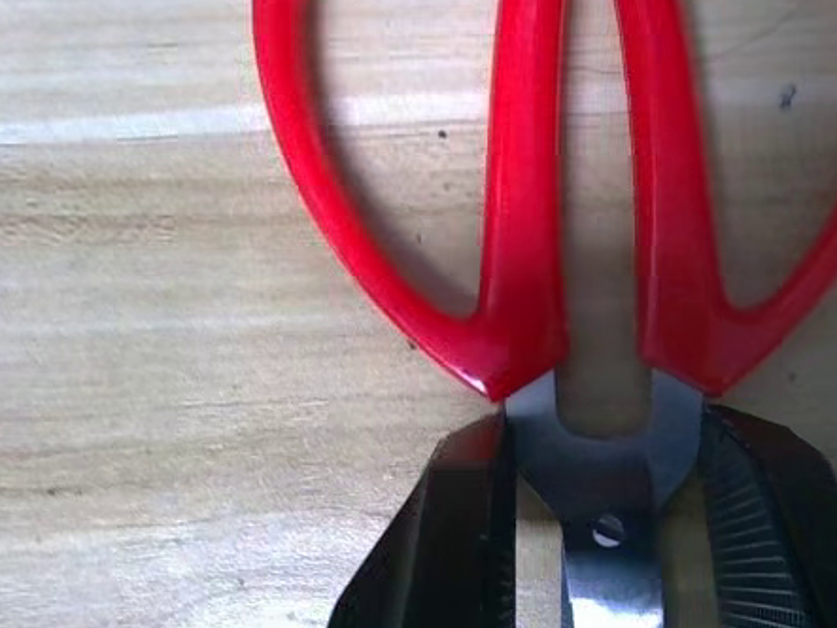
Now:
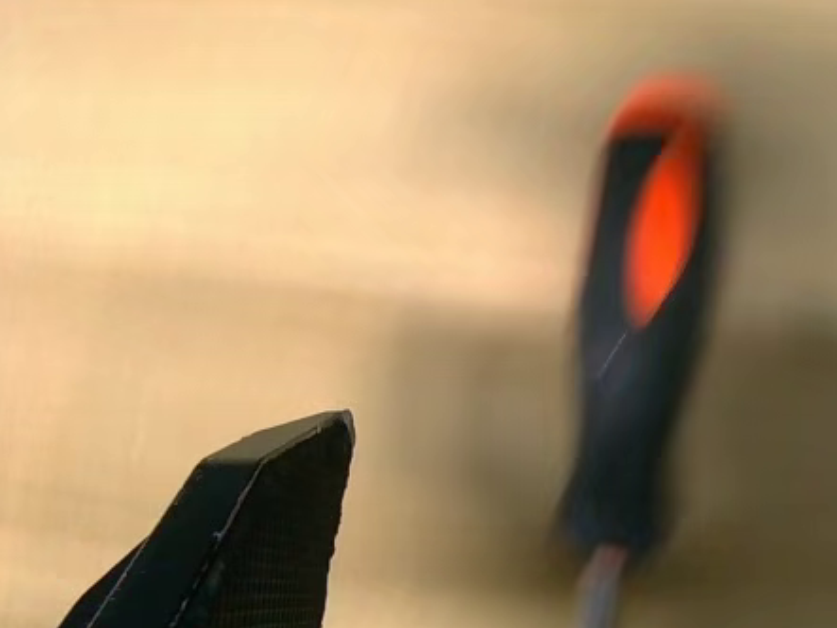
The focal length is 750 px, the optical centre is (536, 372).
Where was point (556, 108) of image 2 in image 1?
out of view
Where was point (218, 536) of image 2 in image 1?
on the gripper
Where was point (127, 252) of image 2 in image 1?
out of view
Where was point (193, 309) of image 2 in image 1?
out of view
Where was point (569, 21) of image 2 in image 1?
out of view
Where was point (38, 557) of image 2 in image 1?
out of view
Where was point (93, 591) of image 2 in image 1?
on the gripper
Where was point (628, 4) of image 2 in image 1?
out of view
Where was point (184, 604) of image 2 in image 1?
on the gripper
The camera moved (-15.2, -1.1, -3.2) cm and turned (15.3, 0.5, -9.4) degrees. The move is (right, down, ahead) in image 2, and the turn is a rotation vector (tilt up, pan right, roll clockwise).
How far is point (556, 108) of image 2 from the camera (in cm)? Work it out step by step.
Same point in image 1: out of view, so can't triangulate
Depth ≈ 16.5 cm
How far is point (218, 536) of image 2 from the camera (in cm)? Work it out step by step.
Same point in image 1: it moves with the camera, so can't triangulate
Depth ≈ 6.6 cm
